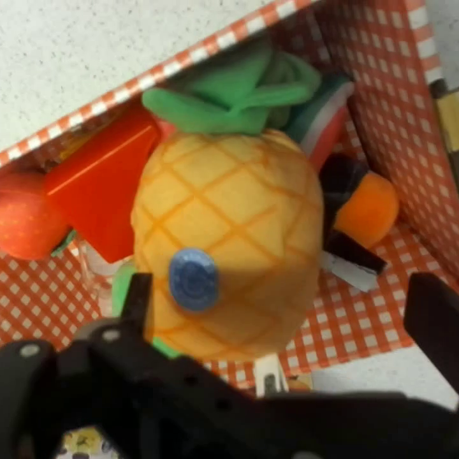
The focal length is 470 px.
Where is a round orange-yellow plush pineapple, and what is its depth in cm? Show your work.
Location: (227, 206)
Opposite edges: (225, 135), (231, 359)
Size in pixels = sqrt((231 - 225)**2 + (359 - 135)**2) = 224 px
Real size ~ 8.8 cm
Depth = focal length * real size / size in pixels = 470 * 8.8 / 224 = 18.5 cm
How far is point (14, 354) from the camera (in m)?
0.106
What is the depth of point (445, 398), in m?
0.411
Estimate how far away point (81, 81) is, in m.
0.274
